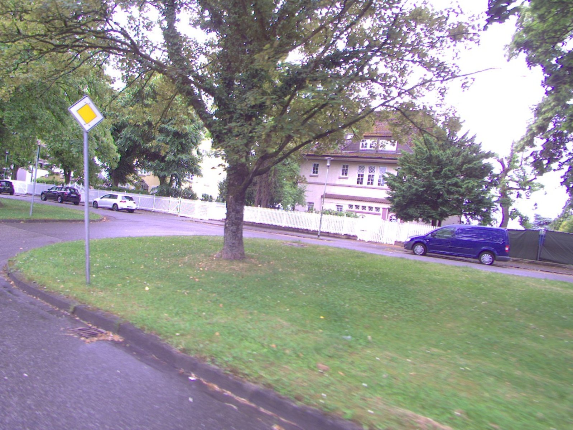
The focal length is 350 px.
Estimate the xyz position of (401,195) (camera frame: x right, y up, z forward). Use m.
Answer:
(7.52, 1.20, 23.66)

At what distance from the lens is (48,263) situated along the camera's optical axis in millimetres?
6700

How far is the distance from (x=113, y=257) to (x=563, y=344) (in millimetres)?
8673

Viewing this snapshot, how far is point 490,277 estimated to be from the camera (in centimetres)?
1040

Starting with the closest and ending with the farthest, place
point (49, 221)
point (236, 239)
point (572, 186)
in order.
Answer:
point (236, 239) < point (49, 221) < point (572, 186)

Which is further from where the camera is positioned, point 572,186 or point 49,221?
point 572,186

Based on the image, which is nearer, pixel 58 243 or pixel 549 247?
pixel 58 243

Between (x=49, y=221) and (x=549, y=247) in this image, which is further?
(x=549, y=247)

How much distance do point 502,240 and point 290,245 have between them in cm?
1064

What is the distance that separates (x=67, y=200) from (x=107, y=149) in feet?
57.2

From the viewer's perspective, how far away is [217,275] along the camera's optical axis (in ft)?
24.2

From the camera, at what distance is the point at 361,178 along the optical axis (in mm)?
34433

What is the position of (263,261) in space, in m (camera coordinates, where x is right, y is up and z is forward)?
(-0.62, -1.17, 9.15)

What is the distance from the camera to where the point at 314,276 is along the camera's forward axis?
8.41 m

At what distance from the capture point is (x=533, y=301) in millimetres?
7777

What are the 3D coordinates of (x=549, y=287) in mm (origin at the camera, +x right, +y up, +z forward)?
(7016, -1881, 9715)

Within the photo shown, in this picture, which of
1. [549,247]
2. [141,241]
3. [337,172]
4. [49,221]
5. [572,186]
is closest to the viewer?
[141,241]

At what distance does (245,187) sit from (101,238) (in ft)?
21.1

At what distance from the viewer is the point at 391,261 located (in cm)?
1179

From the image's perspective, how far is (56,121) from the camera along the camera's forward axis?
51.7 feet

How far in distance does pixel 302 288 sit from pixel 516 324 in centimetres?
367

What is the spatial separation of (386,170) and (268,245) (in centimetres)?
2160

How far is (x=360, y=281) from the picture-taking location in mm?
8229
